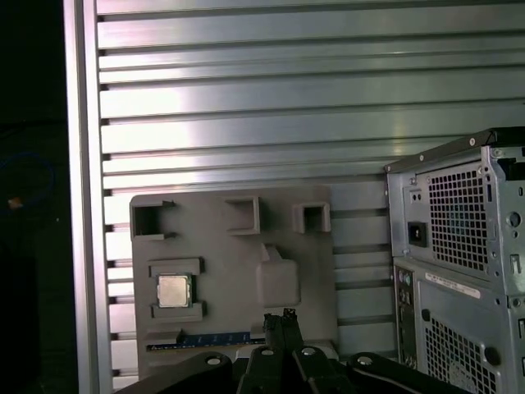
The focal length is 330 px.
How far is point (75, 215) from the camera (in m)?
0.359
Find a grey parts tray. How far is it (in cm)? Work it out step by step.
Location: (223, 258)
Endpoints: (134, 286), (333, 274)
Apparent size = √((333 - 134)² + (286 - 274)²) = 199 px
Real size ≈ 21.8 cm
Depth = focal length · real size / apparent size = 330 · 21.8 / 199 = 36.2 cm
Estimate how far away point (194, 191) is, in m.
0.358
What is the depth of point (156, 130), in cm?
36.5
